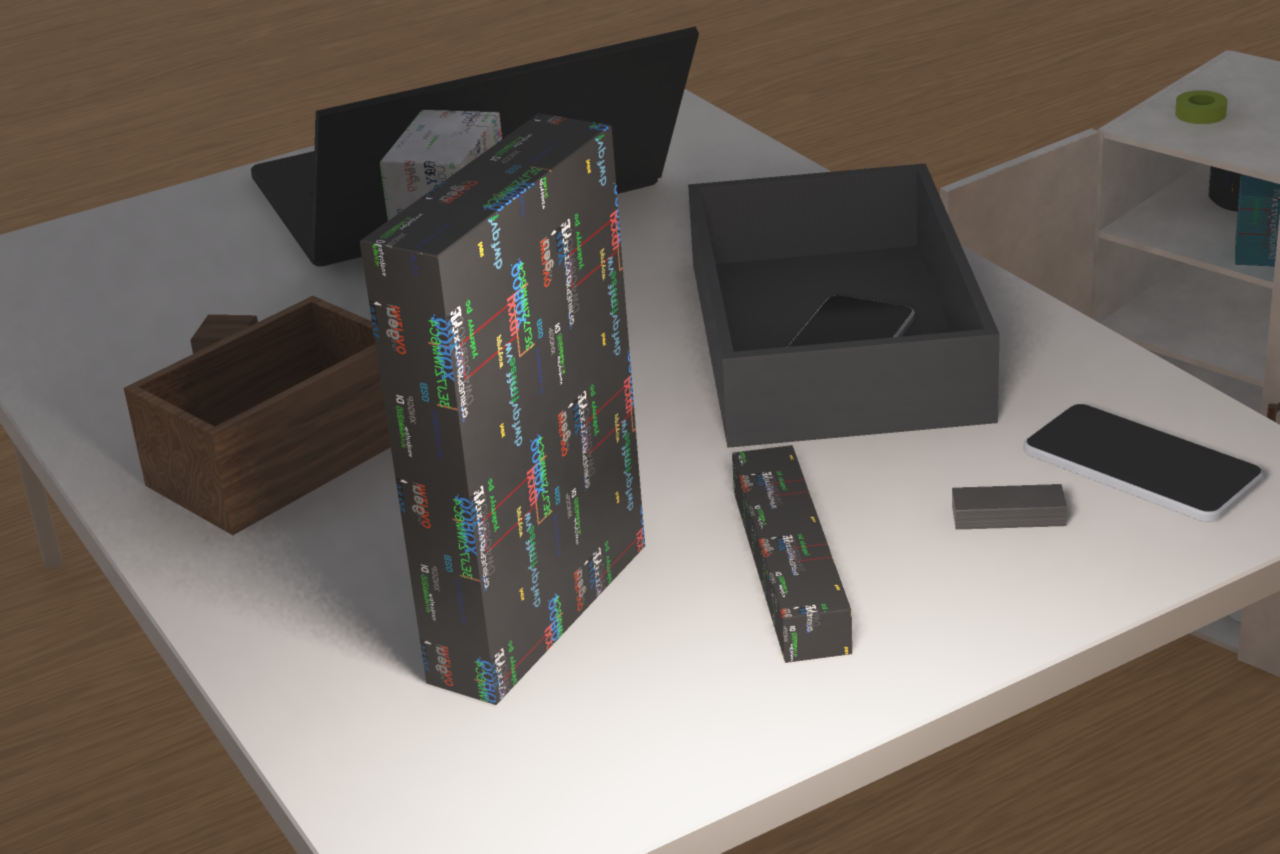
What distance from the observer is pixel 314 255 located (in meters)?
1.860

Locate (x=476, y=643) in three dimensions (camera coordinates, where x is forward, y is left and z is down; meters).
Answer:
(1.315, 0.100, 0.133)

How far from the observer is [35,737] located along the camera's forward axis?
286.4 centimetres

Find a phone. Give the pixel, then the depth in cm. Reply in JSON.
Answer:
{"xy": [1145, 462], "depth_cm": 150.6}

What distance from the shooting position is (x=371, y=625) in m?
1.417

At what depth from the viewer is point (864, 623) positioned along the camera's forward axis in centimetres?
138.2

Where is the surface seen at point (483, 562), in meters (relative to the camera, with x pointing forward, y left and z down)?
(1.284, 0.094, 0.081)

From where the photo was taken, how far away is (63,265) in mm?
1915

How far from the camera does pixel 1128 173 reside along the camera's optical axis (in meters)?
2.713

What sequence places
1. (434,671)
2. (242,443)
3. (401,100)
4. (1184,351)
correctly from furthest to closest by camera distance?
1. (1184,351)
2. (401,100)
3. (242,443)
4. (434,671)

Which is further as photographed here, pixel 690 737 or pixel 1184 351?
pixel 1184 351

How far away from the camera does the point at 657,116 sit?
188.1cm

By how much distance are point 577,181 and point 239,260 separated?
688mm

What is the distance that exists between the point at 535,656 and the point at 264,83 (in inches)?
144.35

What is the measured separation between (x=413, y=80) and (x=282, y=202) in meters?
2.875

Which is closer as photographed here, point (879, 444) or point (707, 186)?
point (879, 444)

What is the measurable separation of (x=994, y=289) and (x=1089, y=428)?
0.786ft

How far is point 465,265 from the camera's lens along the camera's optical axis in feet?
3.933
